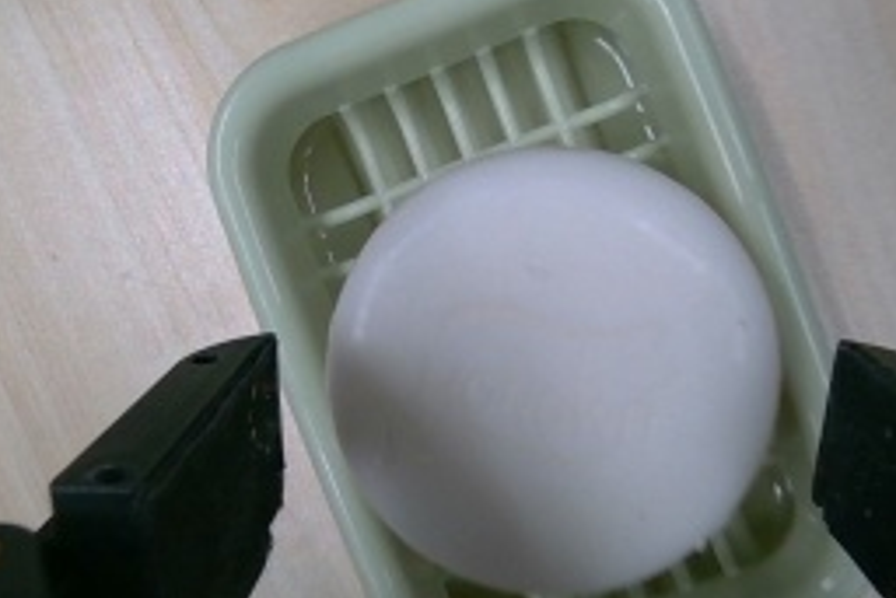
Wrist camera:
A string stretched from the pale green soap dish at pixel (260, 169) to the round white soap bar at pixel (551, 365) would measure 6 centimetres.
